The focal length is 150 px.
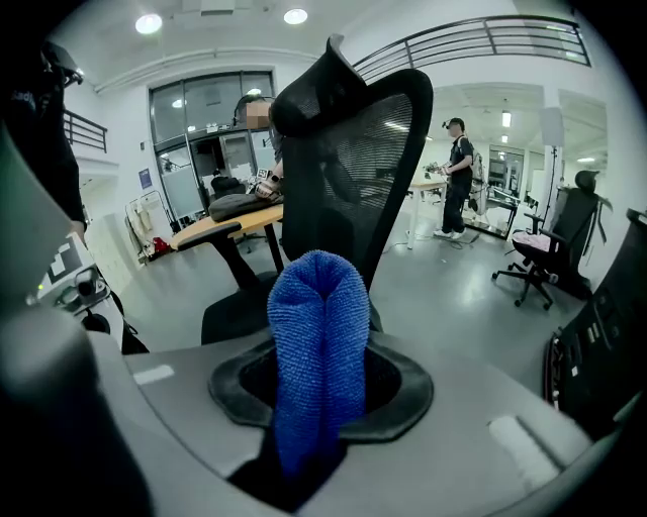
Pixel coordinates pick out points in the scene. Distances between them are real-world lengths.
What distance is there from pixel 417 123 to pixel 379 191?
4.71 inches

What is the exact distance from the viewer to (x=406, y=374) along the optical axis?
4.8 cm

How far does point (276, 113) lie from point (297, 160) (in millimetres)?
163

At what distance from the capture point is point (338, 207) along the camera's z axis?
0.334m

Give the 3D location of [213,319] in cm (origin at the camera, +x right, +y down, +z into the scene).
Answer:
(-40.8, 25.2, 46.9)

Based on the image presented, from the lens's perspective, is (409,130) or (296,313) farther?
(409,130)

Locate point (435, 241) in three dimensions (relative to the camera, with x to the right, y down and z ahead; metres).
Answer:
(1.517, -0.140, 1.802)

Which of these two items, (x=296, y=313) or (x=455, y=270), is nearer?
(x=296, y=313)

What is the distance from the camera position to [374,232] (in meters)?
0.262

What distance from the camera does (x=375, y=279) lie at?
4.450 feet

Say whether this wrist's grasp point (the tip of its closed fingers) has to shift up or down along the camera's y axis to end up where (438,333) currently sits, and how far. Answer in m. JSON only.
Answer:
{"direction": "down", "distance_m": 0.498}

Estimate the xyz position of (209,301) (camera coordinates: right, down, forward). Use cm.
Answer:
(-124.4, 54.1, 140.2)

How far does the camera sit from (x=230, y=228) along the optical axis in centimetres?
50.8

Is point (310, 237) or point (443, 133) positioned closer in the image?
point (310, 237)

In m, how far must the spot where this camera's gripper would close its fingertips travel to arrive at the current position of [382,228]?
0.198

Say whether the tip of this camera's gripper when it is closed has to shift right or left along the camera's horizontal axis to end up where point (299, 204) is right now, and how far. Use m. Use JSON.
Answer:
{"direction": "left", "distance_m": 0.068}

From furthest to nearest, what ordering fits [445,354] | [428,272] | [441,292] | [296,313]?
[428,272] > [441,292] > [445,354] > [296,313]

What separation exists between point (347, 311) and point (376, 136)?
272 millimetres

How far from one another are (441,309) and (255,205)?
5.213 feet

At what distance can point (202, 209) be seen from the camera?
3.457 meters

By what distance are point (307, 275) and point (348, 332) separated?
39mm

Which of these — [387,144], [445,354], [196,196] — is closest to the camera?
[387,144]

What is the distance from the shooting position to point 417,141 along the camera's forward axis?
16.4 centimetres

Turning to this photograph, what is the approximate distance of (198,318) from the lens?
1.190 metres

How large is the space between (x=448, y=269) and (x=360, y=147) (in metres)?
1.665

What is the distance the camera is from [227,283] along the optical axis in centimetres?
166.3

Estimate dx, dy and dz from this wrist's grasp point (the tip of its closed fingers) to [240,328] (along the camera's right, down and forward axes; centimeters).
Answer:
(-26.9, 20.1, 33.1)
